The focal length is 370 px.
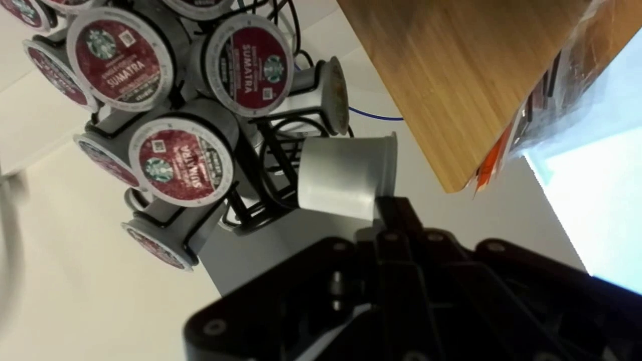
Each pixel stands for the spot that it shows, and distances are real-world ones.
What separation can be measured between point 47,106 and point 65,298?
0.949 feet

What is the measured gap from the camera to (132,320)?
1.844ft

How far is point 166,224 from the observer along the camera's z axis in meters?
0.208

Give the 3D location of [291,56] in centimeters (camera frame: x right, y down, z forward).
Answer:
(-1.8, -6.8, 19.9)

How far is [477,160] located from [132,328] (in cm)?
55.0

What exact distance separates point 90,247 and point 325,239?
0.566 metres

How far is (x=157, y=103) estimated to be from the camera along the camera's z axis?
186 mm

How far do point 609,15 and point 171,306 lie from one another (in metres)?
0.621

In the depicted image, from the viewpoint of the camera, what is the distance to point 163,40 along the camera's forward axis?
0.575 feet

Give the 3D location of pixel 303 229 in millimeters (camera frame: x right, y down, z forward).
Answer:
(-54, 127, 969)

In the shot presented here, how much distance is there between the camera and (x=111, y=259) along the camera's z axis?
55.5 centimetres

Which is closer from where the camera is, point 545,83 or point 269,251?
point 545,83

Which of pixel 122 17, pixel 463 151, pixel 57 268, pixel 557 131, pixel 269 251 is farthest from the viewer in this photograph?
pixel 269 251

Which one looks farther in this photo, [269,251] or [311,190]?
[269,251]

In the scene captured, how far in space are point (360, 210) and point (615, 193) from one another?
1.317 metres

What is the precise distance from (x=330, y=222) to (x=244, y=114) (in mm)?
790

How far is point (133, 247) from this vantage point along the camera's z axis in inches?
21.66

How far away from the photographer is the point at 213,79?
0.179 m

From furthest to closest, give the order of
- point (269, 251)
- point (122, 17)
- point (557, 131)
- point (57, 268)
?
point (269, 251) → point (57, 268) → point (557, 131) → point (122, 17)

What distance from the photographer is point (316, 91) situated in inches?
8.49

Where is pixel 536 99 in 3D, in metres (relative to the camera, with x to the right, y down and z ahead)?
(0.190, -0.074, 0.329)

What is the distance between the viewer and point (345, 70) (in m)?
0.920

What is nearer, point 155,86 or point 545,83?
point 155,86
